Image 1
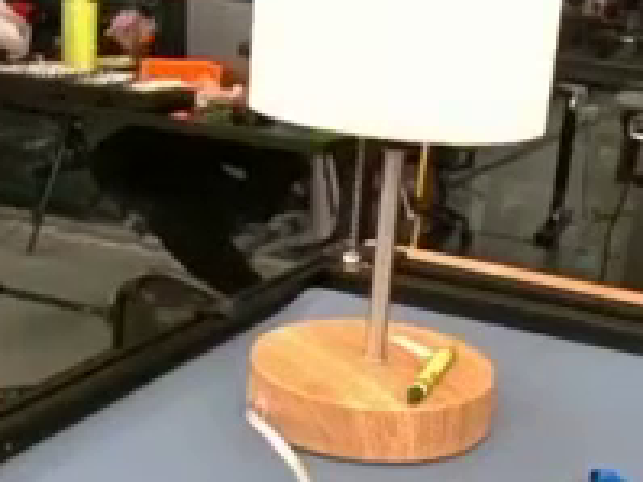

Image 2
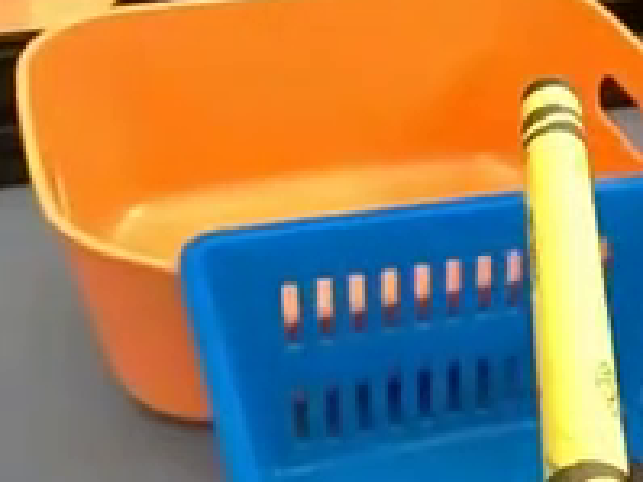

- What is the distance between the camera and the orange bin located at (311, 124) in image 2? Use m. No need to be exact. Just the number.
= 0.3
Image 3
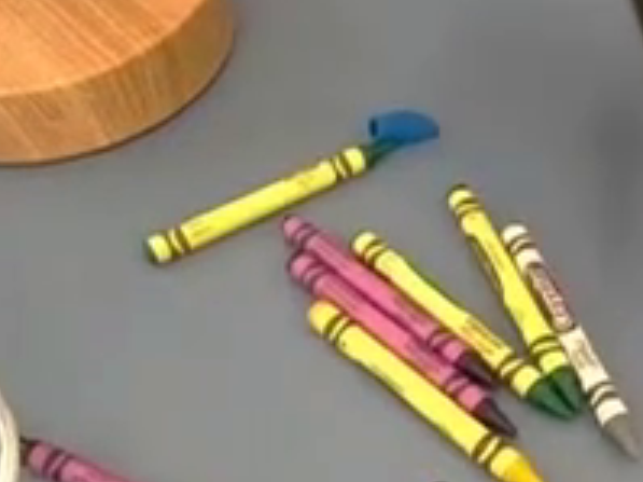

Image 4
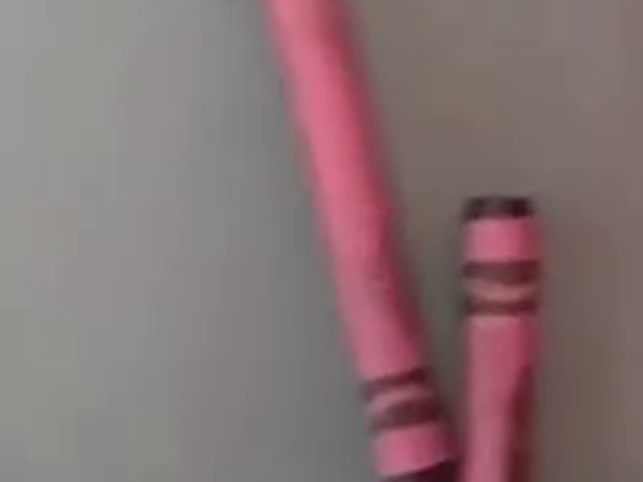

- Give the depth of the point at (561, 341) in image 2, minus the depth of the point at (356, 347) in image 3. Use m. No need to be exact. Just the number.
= -0.2
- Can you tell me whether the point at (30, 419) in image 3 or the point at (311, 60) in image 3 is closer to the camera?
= point at (30, 419) in image 3
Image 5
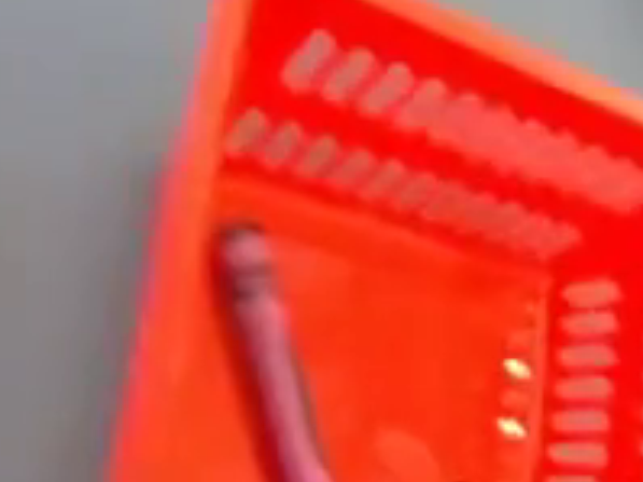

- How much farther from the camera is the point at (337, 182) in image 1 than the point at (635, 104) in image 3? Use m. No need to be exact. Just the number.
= 2.4
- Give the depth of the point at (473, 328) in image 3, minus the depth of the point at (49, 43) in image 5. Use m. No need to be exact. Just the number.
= 0.1
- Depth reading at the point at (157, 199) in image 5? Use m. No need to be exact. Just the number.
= 0.2
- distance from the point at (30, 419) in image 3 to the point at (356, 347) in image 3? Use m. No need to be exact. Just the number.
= 0.1
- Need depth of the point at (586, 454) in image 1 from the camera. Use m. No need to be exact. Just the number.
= 0.6
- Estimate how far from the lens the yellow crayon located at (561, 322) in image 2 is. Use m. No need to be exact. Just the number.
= 0.1
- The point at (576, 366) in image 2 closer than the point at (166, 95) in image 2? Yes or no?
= yes
